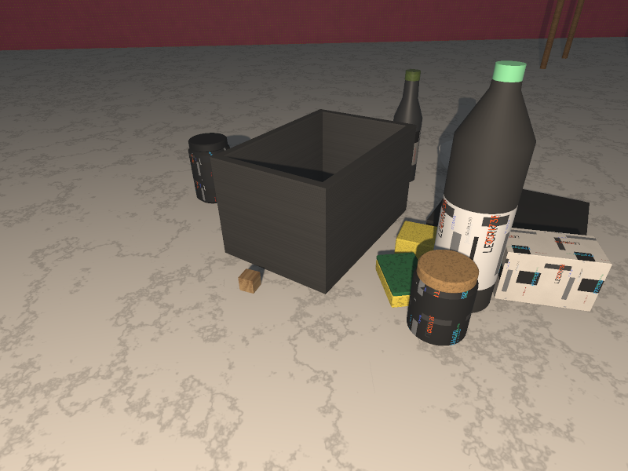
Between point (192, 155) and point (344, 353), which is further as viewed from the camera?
point (192, 155)

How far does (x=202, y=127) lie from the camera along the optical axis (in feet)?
4.154

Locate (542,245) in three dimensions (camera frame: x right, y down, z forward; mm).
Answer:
(308, 13, 546)

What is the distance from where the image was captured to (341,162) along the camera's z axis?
2.682 ft

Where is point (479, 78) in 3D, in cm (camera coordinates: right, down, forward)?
(74.5, -71.0, 182.7)

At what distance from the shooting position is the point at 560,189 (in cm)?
86.7

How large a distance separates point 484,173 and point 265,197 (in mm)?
283

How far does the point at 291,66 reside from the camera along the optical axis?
2.134 m

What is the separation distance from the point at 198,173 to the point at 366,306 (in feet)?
1.437

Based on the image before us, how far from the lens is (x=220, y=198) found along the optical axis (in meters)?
0.623

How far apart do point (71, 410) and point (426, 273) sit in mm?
417

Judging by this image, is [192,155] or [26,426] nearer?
[26,426]

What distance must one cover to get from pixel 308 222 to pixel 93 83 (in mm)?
1765

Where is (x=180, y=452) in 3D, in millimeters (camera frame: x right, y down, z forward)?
(-130, 212, 395)

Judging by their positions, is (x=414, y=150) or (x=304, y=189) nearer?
(x=304, y=189)

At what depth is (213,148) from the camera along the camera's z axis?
772 millimetres

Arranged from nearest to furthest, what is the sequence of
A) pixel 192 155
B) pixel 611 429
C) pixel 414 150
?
pixel 611 429 → pixel 192 155 → pixel 414 150

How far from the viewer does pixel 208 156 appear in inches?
30.46

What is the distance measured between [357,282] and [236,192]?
22.4cm

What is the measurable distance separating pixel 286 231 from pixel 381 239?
209 mm

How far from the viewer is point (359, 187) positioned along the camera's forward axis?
580 millimetres

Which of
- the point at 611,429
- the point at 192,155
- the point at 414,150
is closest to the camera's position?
the point at 611,429

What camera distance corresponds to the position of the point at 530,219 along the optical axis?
709 mm
